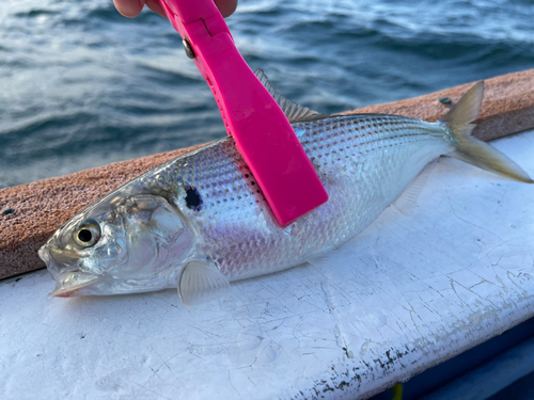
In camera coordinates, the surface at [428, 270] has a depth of 279 millimeters.
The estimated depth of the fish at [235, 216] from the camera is 265 millimeters.
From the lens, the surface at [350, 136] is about 297 millimeters away.
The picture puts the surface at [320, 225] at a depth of 281 millimeters.
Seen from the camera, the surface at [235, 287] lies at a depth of 273 millimeters.
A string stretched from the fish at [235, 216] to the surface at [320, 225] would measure 45 millimeters.
